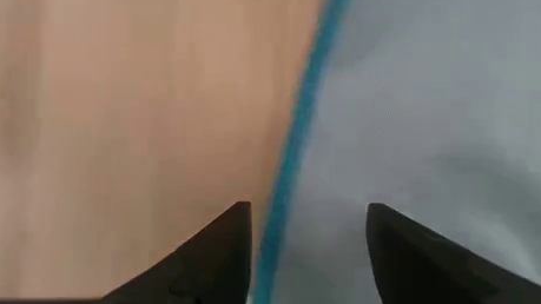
The depth of the point at (215, 74) is 12 centimeters.
The distance from the camera to the point at (146, 197) is 13 centimeters.
The actual distance between the point at (453, 297) and the point at (308, 229) is close to 6 centimeters.
The point at (156, 164) sits 13 centimeters from the camera.
The photo places the point at (308, 229) at a depth of 12 centimeters.
